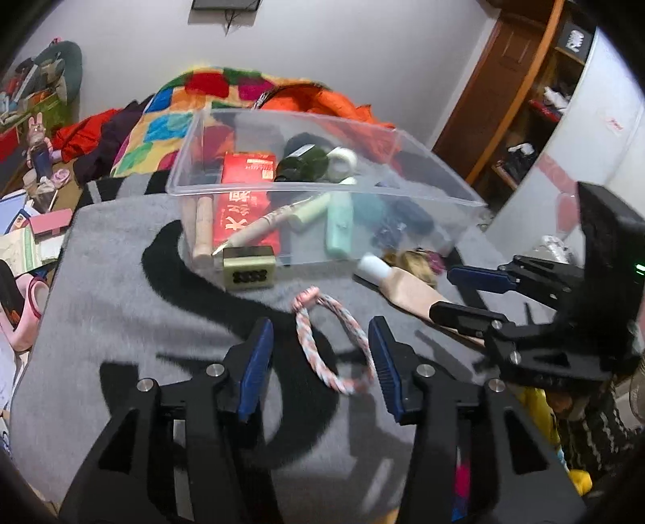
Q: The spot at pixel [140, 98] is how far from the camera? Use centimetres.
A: 102.3 cm
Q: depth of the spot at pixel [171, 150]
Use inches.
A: 16.4 in
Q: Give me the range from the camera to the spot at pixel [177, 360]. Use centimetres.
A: 11.6 cm
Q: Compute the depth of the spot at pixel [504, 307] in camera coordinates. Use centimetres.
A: 23.1 cm
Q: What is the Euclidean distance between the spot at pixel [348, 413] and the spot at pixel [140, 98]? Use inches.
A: 74.6 in
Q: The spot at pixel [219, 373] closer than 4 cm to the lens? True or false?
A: False
